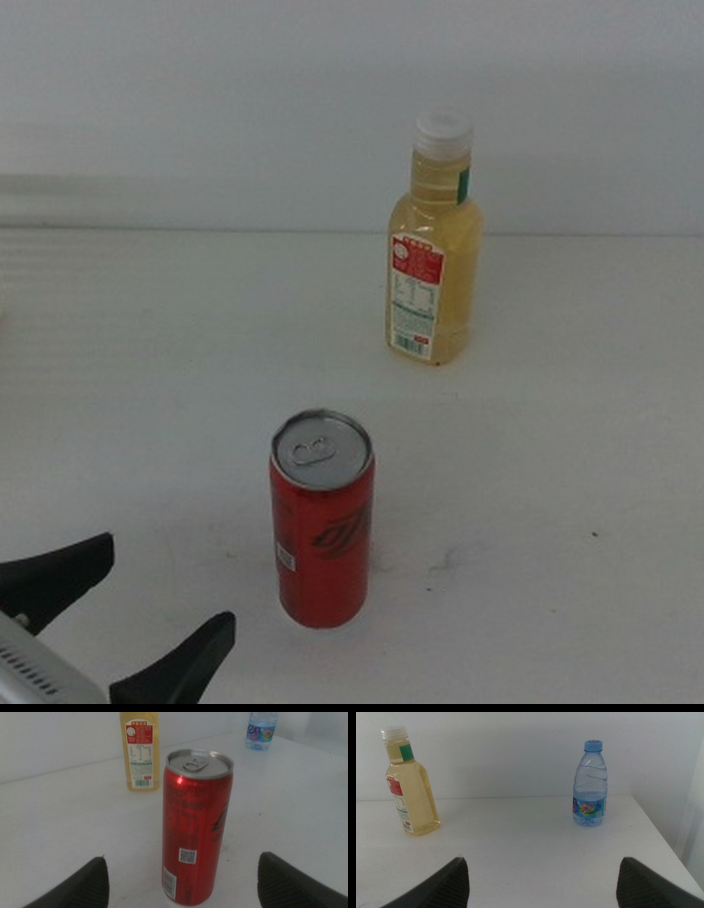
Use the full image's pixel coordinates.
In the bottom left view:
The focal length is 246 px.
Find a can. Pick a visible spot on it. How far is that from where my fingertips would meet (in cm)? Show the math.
Where the fingertips would meet: pixel (182, 874), depth ≈ 11.9 cm
Can: pixel (196, 829), depth ≈ 19.7 cm
Forward = object depth − fingertip depth = 19.7 − 11.9 = 7.8 cm
Right of the fingertips ≈ 1.4 cm
Down from the fingertips ≈ -1.6 cm
Total distance = √(forward² + right² + down²) = √(7.8² + 1.4² + (-1.6)²) = 8.1 cm
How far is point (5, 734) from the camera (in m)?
0.452
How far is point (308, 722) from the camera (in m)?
0.781
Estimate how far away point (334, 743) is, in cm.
73.7
